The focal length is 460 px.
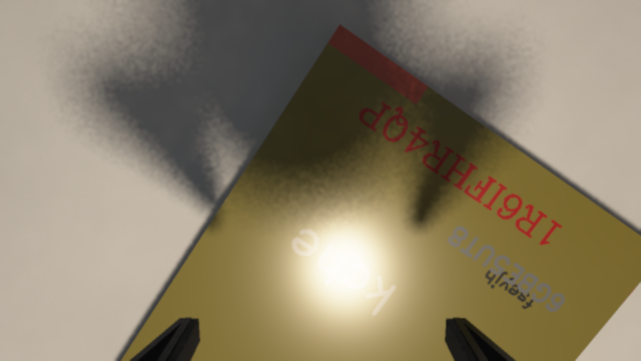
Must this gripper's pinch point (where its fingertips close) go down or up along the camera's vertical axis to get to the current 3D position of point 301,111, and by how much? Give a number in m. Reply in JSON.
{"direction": "up", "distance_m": 0.068}

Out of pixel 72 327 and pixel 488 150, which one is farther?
pixel 72 327

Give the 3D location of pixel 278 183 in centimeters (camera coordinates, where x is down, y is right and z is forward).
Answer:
(0.1, -1.6, 17.5)

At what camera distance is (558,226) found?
0.578ft

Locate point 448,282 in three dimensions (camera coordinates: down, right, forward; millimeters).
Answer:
(40, 51, 180)

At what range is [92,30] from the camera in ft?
0.577

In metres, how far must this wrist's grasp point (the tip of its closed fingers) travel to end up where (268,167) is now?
0.068

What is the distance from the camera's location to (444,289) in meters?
0.181

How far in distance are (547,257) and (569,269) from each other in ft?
0.034

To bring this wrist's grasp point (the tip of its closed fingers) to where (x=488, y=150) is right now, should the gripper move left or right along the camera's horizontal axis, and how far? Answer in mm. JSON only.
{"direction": "right", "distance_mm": 63}

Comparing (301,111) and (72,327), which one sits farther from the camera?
(72,327)

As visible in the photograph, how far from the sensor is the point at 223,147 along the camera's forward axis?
18.3 cm

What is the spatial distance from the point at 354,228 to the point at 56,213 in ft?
0.401

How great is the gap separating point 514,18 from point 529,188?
0.212 ft

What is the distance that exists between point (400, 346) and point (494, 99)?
0.345ft

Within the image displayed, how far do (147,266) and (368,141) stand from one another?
0.105 meters

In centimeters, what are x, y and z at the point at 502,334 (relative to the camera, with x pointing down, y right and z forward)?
(6.2, 7.3, 18.4)

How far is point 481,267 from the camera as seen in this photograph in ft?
0.588

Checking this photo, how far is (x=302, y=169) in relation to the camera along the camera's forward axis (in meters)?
0.174

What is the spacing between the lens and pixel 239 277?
0.181m

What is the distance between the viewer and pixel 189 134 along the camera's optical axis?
0.597 feet

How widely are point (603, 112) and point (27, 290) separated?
9.71 inches

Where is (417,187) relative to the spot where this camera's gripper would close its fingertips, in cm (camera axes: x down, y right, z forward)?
(-4.0, 3.6, 4.5)

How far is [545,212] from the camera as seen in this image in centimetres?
17.5
